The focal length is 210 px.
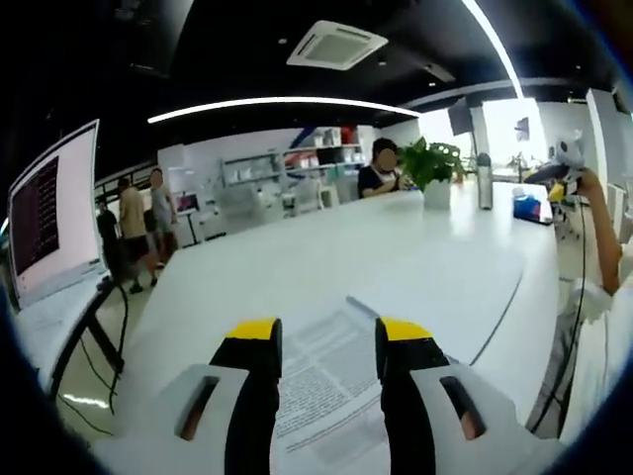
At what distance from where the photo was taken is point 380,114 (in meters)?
5.798

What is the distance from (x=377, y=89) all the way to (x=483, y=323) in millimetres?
5119

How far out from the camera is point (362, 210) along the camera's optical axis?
1085 mm

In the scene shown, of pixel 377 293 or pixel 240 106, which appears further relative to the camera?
pixel 240 106

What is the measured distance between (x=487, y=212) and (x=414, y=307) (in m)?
0.675

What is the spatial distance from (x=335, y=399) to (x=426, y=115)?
668.1cm

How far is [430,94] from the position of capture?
3.955 metres

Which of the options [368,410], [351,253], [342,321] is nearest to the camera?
[368,410]

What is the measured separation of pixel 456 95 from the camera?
3750 mm

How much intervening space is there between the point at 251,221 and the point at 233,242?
33.82 inches

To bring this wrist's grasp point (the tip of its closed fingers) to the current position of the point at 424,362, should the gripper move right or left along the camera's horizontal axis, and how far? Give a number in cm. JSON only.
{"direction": "right", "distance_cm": 4.0}

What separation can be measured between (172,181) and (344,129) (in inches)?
202.54

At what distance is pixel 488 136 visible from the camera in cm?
350.4

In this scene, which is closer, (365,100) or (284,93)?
(284,93)

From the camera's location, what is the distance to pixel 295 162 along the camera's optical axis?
527.5 centimetres

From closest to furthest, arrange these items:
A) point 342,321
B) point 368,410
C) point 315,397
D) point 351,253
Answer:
1. point 368,410
2. point 315,397
3. point 342,321
4. point 351,253

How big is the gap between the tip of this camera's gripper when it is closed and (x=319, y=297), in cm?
24.3

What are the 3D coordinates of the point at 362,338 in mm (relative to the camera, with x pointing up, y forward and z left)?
(-135, 240, -46)

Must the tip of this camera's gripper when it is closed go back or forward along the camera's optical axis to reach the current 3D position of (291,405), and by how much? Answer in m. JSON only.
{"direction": "forward", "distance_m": 0.032}

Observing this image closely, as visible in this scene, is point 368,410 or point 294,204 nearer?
point 368,410

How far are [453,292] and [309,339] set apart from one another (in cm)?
23.3

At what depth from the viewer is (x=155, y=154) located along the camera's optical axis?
139.51 inches

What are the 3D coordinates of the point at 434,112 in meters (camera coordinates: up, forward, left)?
(3.437, 4.669, -3.095)

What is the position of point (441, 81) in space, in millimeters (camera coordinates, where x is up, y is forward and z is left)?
(3502, 3347, -2674)

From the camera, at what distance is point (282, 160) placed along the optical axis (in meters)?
5.099

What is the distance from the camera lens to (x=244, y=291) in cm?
41.6

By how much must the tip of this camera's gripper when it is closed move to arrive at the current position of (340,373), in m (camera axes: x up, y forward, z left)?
(-0.104, 0.068, -0.019)
